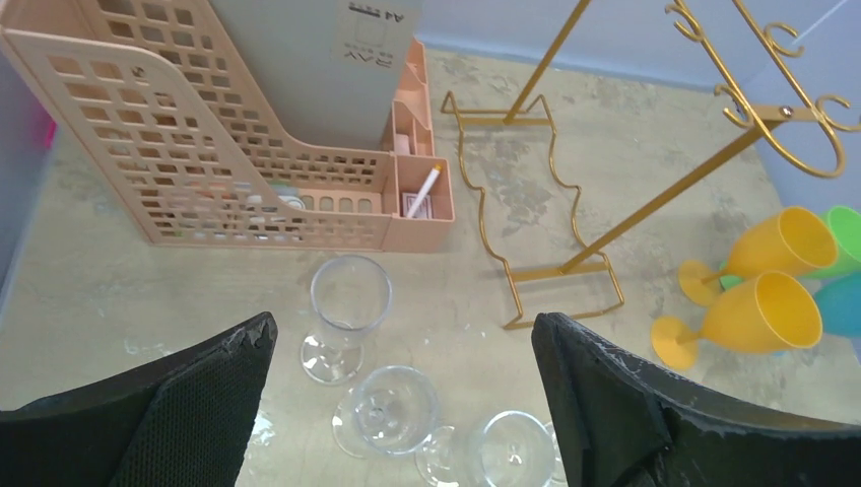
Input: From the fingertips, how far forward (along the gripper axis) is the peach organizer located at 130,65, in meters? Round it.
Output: Close to 0.17 m.
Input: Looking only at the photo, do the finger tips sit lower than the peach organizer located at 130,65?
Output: Yes.
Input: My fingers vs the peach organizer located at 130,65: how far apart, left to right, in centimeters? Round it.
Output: Roughly 17 cm left.
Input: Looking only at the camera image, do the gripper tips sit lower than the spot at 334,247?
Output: Yes.
